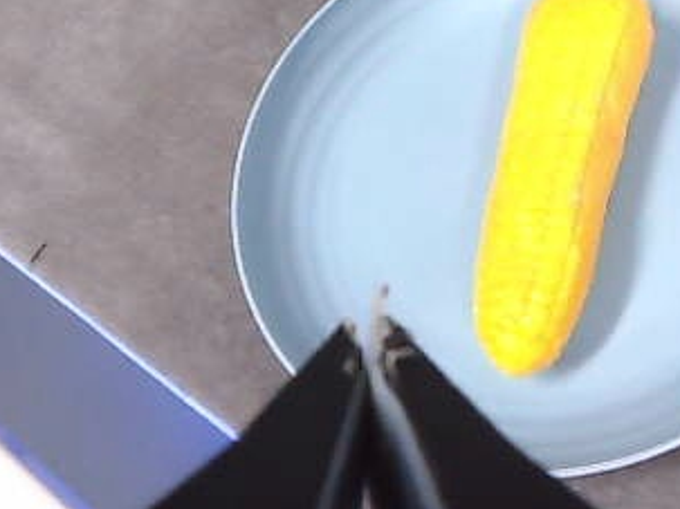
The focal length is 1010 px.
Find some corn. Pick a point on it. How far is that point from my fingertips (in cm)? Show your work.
Where the fingertips would meet: at (369, 346), depth ≈ 13.4 cm
Corn: at (584, 52), depth ≈ 31.2 cm
Ahead = object depth - fingertip depth = 31.2 - 13.4 = 17.8 cm
Right of the fingertips ≈ 6.6 cm
Down from the fingertips ≈ -5.7 cm
Distance = sqrt(ahead^2 + right^2 + down^2) = sqrt(17.8^2 + 6.6^2 + (-5.7)^2) = 19.8 cm
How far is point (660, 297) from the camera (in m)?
0.30
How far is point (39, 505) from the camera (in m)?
0.34
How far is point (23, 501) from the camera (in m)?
0.35
